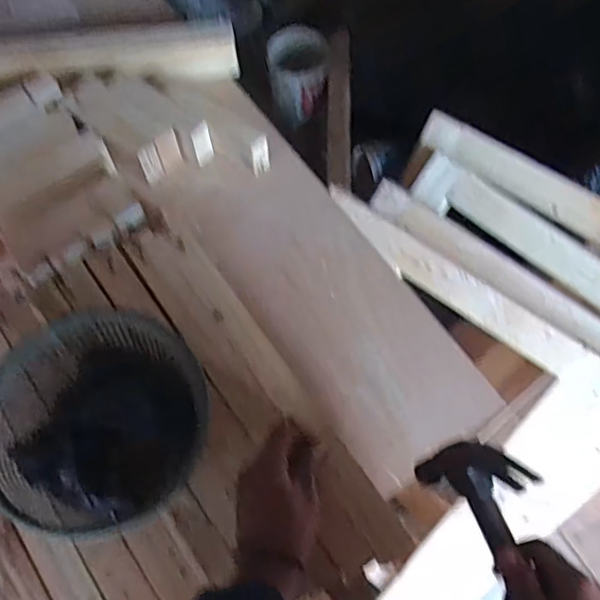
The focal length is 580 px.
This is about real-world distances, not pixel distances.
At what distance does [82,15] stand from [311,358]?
2.125 ft

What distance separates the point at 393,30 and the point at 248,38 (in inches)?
20.01

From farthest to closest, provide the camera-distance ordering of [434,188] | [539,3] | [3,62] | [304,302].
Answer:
[539,3], [434,188], [3,62], [304,302]

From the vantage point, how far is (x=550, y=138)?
1.61 m

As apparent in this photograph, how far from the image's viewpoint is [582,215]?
92.2 centimetres

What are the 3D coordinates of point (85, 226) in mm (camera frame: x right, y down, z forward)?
(-246, -84, 667)

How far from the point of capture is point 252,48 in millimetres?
1940

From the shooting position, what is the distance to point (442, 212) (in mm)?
1020

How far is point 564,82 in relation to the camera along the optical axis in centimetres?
153.7

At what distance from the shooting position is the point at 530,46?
159.7cm

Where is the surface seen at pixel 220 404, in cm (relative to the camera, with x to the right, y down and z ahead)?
(-7.8, 10.3, 57.6)

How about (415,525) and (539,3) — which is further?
(539,3)

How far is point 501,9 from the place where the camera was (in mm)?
1626

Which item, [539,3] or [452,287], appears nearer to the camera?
[452,287]

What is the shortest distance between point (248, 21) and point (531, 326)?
4.900ft

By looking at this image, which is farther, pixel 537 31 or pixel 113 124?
pixel 537 31

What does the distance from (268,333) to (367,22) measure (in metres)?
1.36

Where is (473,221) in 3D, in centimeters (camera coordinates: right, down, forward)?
(29.4, -13.3, 98.7)

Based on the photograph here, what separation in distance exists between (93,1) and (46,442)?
70.9 centimetres

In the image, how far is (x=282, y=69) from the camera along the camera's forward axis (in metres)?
1.61

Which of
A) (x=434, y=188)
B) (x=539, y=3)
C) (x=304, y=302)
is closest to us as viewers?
(x=304, y=302)

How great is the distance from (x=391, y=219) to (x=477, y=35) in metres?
1.03

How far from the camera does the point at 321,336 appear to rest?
2.222 ft
